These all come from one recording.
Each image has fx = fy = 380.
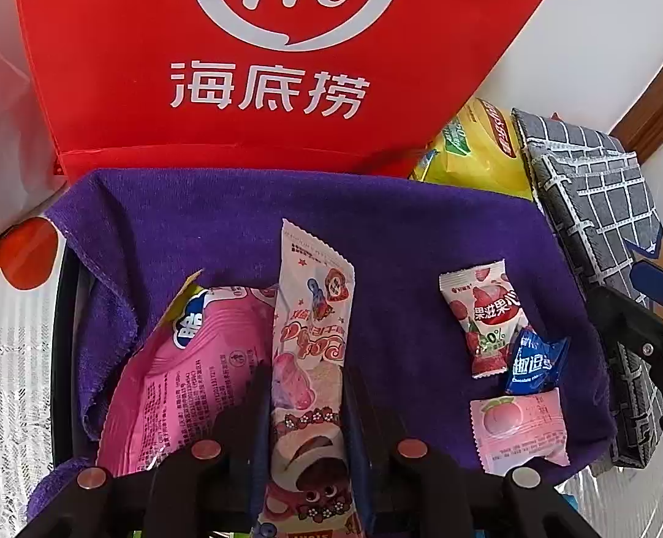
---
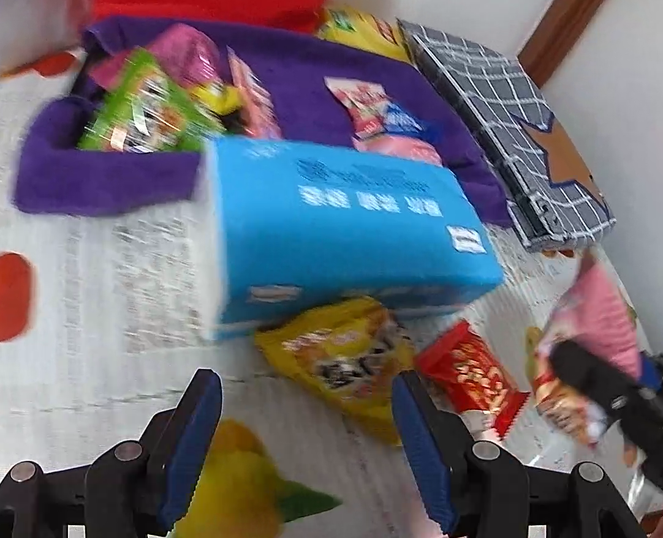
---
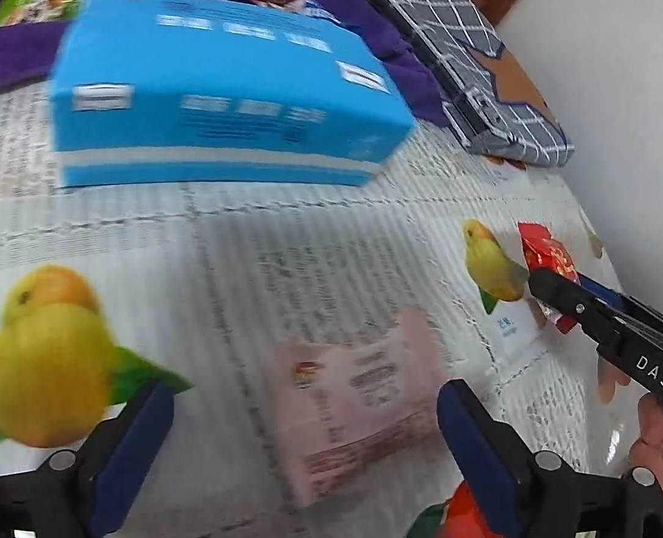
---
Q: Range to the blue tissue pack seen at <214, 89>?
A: The blue tissue pack seen at <214, 89> has a depth from the camera of 11.7 centimeters.
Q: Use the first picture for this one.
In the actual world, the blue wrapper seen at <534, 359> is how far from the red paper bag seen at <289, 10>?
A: Measured in 3D, the distance from the blue wrapper seen at <534, 359> to the red paper bag seen at <289, 10> is 23.1 centimeters.
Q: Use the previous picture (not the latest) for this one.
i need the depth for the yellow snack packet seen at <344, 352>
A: Measured from the camera, the yellow snack packet seen at <344, 352> is 15.3 centimeters away.
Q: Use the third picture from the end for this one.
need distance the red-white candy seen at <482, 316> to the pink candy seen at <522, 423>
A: A string stretched from the red-white candy seen at <482, 316> to the pink candy seen at <522, 423> would measure 7.3 centimeters.
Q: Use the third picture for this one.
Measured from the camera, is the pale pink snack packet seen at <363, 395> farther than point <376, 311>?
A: no
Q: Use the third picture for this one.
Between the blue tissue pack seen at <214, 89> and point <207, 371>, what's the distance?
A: The blue tissue pack seen at <214, 89> and point <207, 371> are 9.9 centimeters apart.
